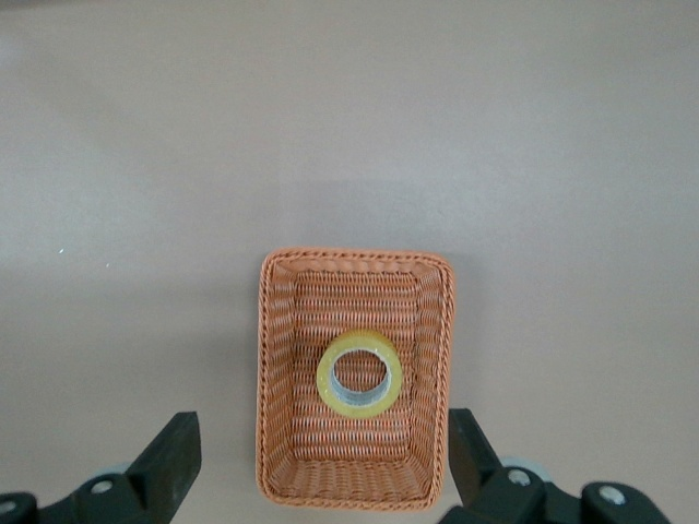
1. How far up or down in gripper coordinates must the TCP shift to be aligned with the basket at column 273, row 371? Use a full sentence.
For the arm to point straight at the basket at column 273, row 371, its up/down shift in the tool frame is 12.7 centimetres down.
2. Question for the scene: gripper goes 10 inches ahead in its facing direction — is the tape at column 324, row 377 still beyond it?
yes
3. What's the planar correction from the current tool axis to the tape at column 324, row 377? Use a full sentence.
In the gripper frame, pointing the fingers straight at the tape at column 324, row 377 calls for a shift of 2.1 centimetres left and 13.3 centimetres down.
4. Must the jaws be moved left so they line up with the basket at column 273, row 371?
yes
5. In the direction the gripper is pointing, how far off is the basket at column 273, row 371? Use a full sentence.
The gripper's remaining advance to be level with the basket at column 273, row 371 is 38.0 centimetres.
